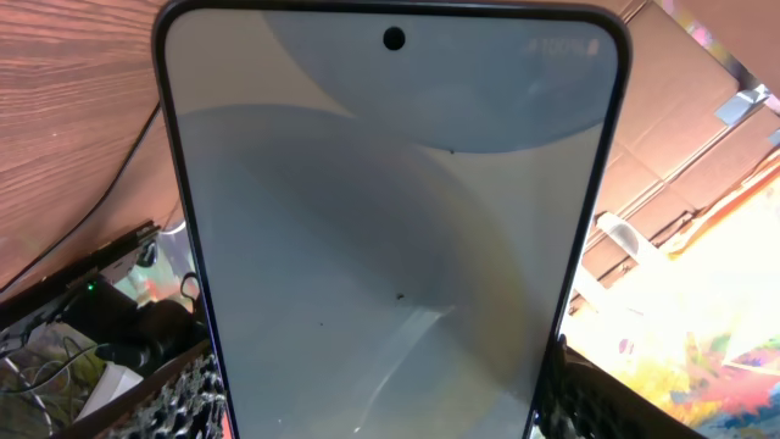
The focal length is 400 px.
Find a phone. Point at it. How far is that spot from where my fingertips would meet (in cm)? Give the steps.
Where the fingertips would meet: at (387, 360), depth ≈ 9.5 cm
Phone: at (391, 128), depth ≈ 6.5 cm
Forward = object depth - fingertip depth = 6.5 - 9.5 = -3.0 cm
Right of the fingertips ≈ 0.1 cm
Down from the fingertips ≈ -4.9 cm
Straight-line distance = √(forward² + right² + down²) = √((-3.0)² + 0.1² + (-4.9)²) = 5.7 cm
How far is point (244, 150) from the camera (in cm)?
6.6
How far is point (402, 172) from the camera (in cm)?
6.8
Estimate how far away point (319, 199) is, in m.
0.070
